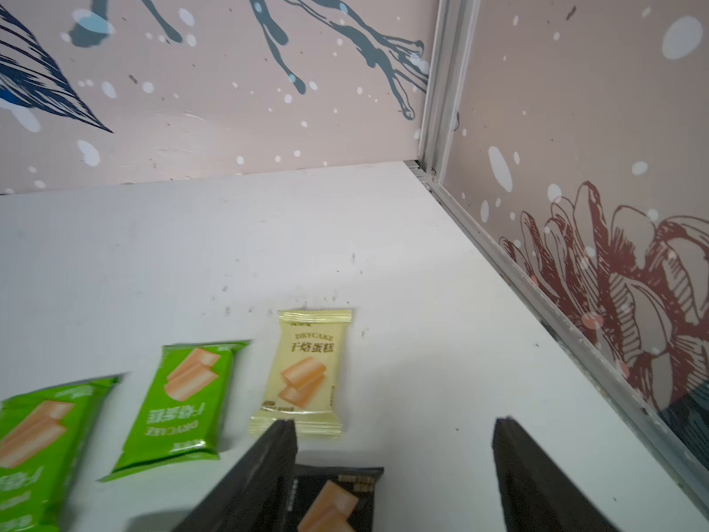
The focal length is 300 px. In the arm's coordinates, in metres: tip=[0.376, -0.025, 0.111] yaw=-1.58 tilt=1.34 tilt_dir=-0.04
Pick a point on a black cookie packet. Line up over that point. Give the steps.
Black cookie packet: at (333, 501)
Where the gripper would land: (370, 512)
Error right in the image: about -0.020 m
Error up in the image: about 0.004 m
Image right, in the arm's axes = (cos(yaw), sin(yaw)) = (cos(-1.58), sin(-1.58)) = (-0.009, -1.000)
Image up, in the arm's axes = (-sin(yaw), cos(yaw)) = (1.000, -0.009)
Move = error right * image right + error up * image up = -0.020 * (-0.009, -1.000) + 0.004 * (1.000, -0.009) = (0.004, 0.020) m
New position = tip + move = (0.376, -0.025) + (0.004, 0.020) = (0.380, -0.005) m
Length of the move = sqrt(0.004^2 + 0.020^2) = 0.02040 m
Lined up before the move (within 0.02 m)? 0.02040 >= 0.02, so no
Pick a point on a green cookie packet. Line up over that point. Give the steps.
Green cookie packet: at (173, 435)
Where the gripper would land: (370, 512)
Error right in the image: about -0.110 m
Error up in the image: about 0.028 m
Image right, in the arm's axes = (cos(yaw), sin(yaw)) = (cos(-1.58), sin(-1.58)) = (-0.009, -1.000)
Image up, in the arm's axes = (-sin(yaw), cos(yaw)) = (1.000, -0.009)
Move = error right * image right + error up * image up = -0.110 * (-0.009, -1.000) + 0.028 * (1.000, -0.009) = (0.029, 0.110) m
New position = tip + move = (0.376, -0.025) + (0.029, 0.110) = (0.405, 0.085) m
Length of the move = sqrt(0.029^2 + 0.110^2) = 0.114 m
Lined up before the move (within 0.02 m)? 0.114 >= 0.02, so no
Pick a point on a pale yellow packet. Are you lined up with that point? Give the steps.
Pale yellow packet: at (303, 373)
Where the gripper would land: (370, 512)
Error right in the image: about -0.049 m
Error up in the image: about 0.067 m
Image right, in the arm's axes = (cos(yaw), sin(yaw)) = (cos(-1.58), sin(-1.58)) = (-0.009, -1.000)
Image up, in the arm's axes = (-sin(yaw), cos(yaw)) = (1.000, -0.009)
Move = error right * image right + error up * image up = -0.049 * (-0.009, -1.000) + 0.067 * (1.000, -0.009) = (0.067, 0.048) m
New position = tip + move = (0.376, -0.025) + (0.067, 0.048) = (0.443, 0.023) m
Length of the move = sqrt(0.067^2 + 0.048^2) = 0.082 m
Lined up (within 0.02 m)? 0.082 >= 0.02, so no
